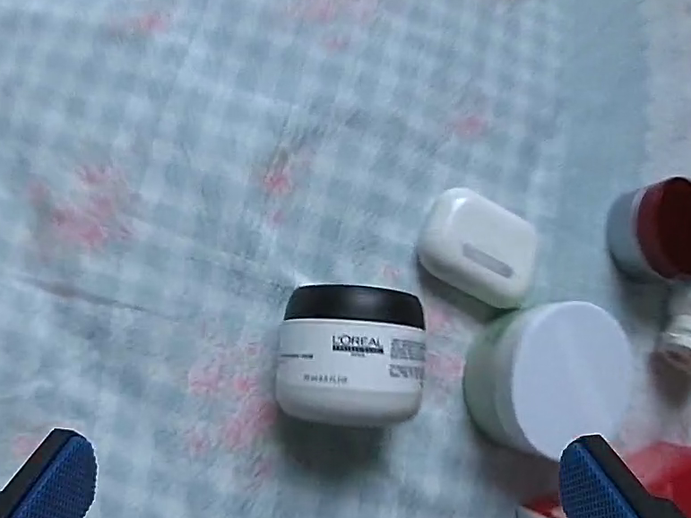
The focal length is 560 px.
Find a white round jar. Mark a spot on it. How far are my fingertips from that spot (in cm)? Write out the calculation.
Where the fingertips would meet: at (328, 427), depth ≈ 13.1 cm
White round jar: at (351, 344), depth ≈ 18.6 cm
Ahead = object depth - fingertip depth = 18.6 - 13.1 = 5.5 cm
Right of the fingertips ≈ 0.8 cm
Down from the fingertips ≈ -1.4 cm
Distance = √(ahead² + right² + down²) = √(5.5² + 0.8² + (-1.4)²) = 5.7 cm
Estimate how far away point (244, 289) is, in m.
0.227
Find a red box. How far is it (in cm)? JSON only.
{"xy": [669, 470], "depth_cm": 22.7}
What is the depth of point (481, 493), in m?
0.239
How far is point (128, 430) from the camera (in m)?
0.210
